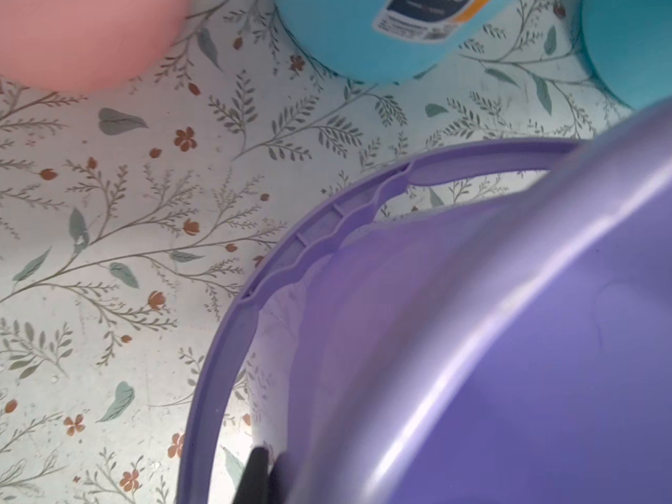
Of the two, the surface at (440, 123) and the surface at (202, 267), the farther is the surface at (440, 123).
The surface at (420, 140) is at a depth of 31.8 cm.
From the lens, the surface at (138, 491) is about 20.5 cm away.
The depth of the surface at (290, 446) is 7.6 cm.
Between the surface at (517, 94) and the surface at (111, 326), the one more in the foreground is the surface at (111, 326).
